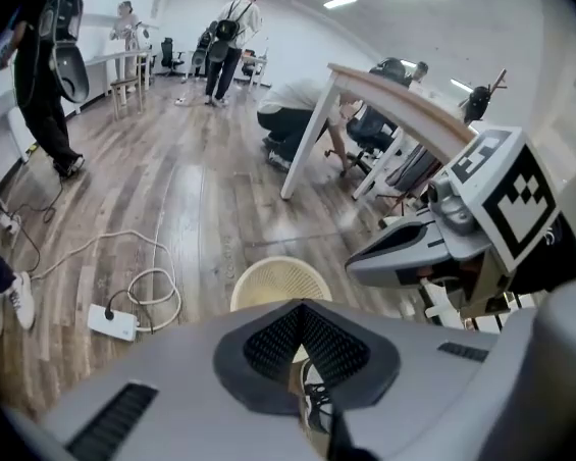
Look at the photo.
depth check: the spot at pixel (x=286, y=161) vs the white table seen at (x=308, y=137), which is farther
the spot at pixel (x=286, y=161)
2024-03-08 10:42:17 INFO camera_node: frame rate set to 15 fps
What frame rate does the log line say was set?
The frame rate was set to 15 fps.
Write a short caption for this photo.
A gripper's-eye view of a bright room with a wooden floor, tables and several people.
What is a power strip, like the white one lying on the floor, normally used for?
It is used to plug several electrical devices into one wall outlet.
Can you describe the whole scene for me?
The view looks past grey gripper parts into a bright room with pale walls and a wood-look floor. Several people are standing around and one is crouching near a table, with office chairs nearby. A cream basket sits on the floor, and on the right another device carries a black and white square marker.
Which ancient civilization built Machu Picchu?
The Inca
camera to the spot at pixel (x=177, y=114) distance pls
133.2 centimeters
